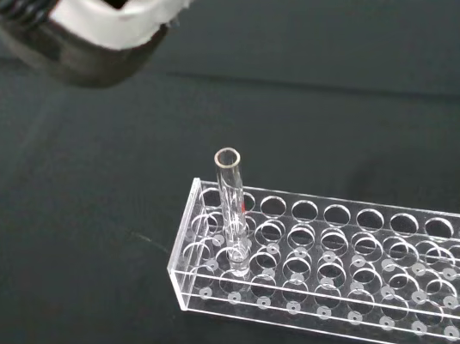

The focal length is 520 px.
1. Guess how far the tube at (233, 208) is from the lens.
In camera coordinates, the tube at (233, 208) has a depth of 0.354 metres.
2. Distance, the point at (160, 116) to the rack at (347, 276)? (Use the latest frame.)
The 3D distance between the point at (160, 116) and the rack at (347, 276) comes to 0.263 metres.
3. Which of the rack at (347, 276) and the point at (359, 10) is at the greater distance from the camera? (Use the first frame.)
Of the rack at (347, 276) and the point at (359, 10), the more remote from the camera is the point at (359, 10).
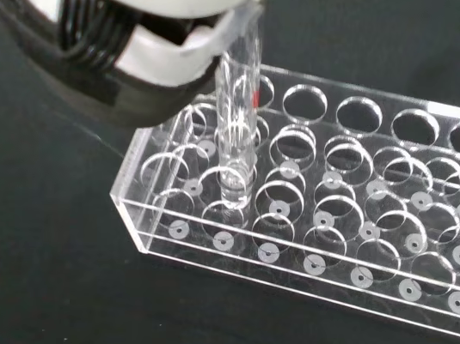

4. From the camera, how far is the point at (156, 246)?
The camera sees the point at (156, 246) at a depth of 0.269 metres.
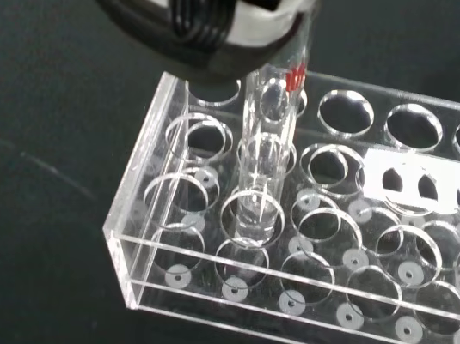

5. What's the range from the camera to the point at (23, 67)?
From where the picture was taken, the point at (23, 67) is about 0.265 metres away.
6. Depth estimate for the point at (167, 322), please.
From the viewpoint of this photo, the point at (167, 322) is 0.209 metres away.
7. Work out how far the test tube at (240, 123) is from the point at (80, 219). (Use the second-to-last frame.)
The estimated distance from the point at (80, 219) to the test tube at (240, 123) is 0.118 metres.
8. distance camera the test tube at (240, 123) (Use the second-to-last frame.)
The picture puts the test tube at (240, 123) at a depth of 0.206 metres.
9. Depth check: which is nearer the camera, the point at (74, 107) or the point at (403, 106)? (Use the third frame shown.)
In the depth comparison of the point at (74, 107) and the point at (403, 106), the closer one is the point at (403, 106).
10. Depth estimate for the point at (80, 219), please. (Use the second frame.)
The distance from the camera to the point at (80, 219) is 0.278 metres.
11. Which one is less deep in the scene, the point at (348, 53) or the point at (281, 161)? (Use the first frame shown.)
Measured from the camera, the closer of the point at (348, 53) and the point at (281, 161) is the point at (281, 161).
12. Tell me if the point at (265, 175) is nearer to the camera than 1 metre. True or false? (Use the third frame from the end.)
True.
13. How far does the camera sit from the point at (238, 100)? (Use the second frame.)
The depth at the point at (238, 100) is 0.192 metres.
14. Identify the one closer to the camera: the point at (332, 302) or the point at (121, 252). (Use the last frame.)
In the comparison between the point at (332, 302) and the point at (121, 252), the closer to the camera is the point at (121, 252).
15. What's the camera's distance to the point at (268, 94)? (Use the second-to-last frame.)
The point at (268, 94) appears at a camera distance of 0.235 metres.
